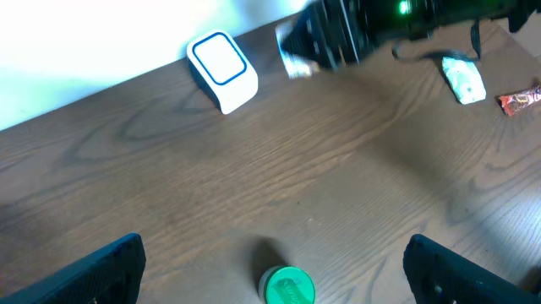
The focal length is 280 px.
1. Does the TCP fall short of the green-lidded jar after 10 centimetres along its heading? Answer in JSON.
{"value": true}
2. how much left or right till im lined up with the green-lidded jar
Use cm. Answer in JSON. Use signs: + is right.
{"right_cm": 1.8}
